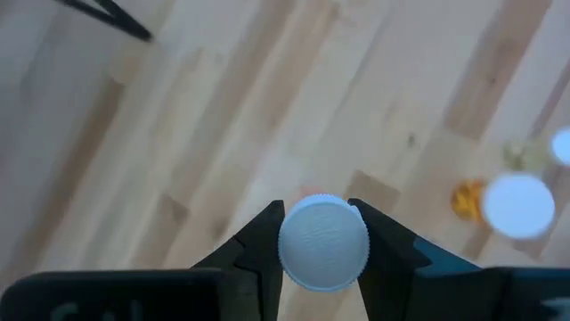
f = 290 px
What's the distance from my viewpoint to the white cap at [322, 242] in inches? Round it. Tell me briefly.
About 3 inches.
How far does the surface at [205, 221] lie from the point of view of this shot in inches? Round it. Tell me briefly.
12 inches or so.
Kindly provide the distance between the surface at [160, 244] and the white cap at [322, 242]. I need it in inches. Round it. Tell me briefly.
Around 11 inches.
